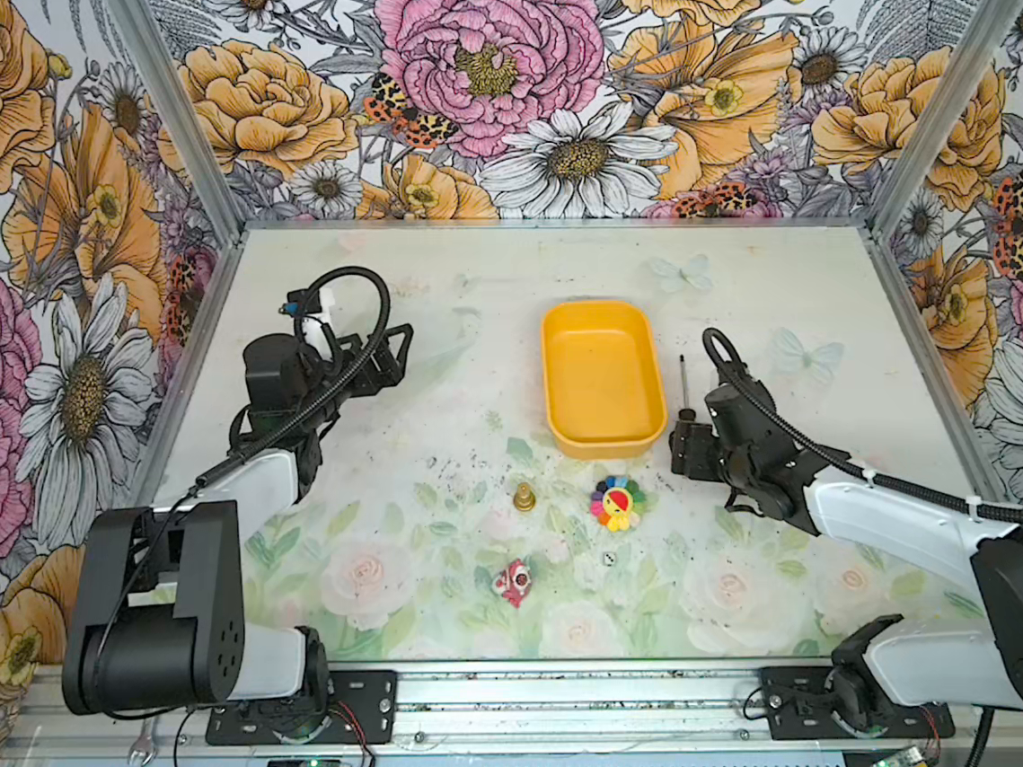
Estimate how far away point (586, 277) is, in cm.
116.4
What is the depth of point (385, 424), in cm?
98.2
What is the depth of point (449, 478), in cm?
93.2
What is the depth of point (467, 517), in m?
0.894
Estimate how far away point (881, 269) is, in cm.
120.5
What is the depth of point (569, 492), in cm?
92.0
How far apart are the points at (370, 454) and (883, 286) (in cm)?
89.5
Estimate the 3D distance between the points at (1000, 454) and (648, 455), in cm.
50.9
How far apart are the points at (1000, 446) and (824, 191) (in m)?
0.498
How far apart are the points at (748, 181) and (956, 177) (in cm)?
31.6
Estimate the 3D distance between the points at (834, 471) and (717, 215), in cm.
73.8
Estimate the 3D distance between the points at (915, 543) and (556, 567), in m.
0.441
